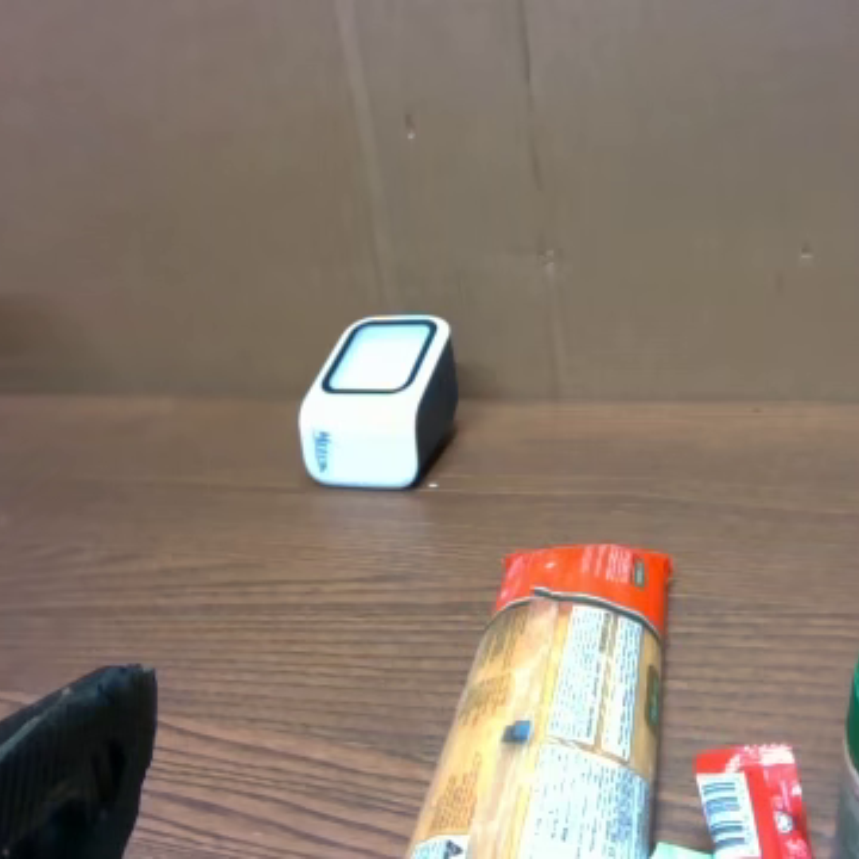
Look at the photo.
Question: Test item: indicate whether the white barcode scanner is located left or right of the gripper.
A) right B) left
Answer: B

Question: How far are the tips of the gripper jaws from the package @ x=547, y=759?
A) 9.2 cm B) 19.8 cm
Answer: B

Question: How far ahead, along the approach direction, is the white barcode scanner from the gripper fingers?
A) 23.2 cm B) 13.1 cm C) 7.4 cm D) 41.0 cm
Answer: D

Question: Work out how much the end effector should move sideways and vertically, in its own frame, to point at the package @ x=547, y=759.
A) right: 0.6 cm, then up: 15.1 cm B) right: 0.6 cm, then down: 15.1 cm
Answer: B

